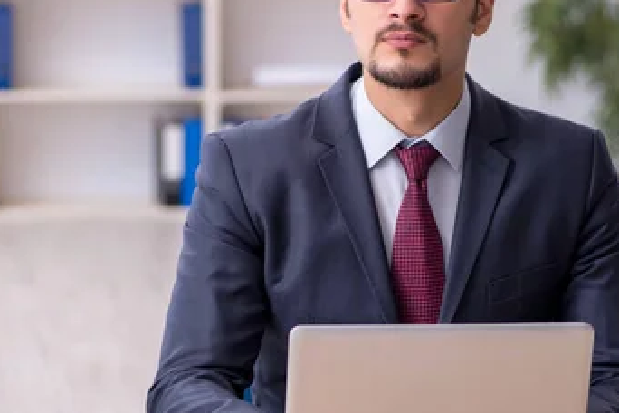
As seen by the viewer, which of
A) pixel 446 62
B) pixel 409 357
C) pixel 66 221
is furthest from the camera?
pixel 66 221

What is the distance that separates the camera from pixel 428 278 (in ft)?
7.26

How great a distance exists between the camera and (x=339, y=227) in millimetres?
2217

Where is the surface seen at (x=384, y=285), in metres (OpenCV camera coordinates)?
(0.09, 0.10, 2.19)

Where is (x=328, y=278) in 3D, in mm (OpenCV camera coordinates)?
(23, 88, 2214)

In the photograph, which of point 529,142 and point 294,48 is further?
point 294,48

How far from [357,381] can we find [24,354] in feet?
11.5

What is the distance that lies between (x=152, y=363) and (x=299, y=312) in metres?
2.77

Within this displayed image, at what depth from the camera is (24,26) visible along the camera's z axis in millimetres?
7770

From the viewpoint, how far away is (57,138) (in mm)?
7833

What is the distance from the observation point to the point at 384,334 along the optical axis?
1.65m

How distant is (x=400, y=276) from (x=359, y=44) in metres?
0.29

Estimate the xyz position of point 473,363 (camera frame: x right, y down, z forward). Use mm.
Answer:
(152, 145, 1667)

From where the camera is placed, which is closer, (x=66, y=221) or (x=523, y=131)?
(x=523, y=131)

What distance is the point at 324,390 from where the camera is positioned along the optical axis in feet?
5.46

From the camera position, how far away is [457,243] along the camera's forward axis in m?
2.20

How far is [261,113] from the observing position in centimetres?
808

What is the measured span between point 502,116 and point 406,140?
13 centimetres

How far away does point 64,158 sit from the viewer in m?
7.85

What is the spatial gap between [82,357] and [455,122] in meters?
2.92

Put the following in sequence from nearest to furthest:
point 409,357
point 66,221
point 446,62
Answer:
point 409,357 → point 446,62 → point 66,221

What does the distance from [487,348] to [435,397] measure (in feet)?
0.22

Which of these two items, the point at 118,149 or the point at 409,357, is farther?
the point at 118,149
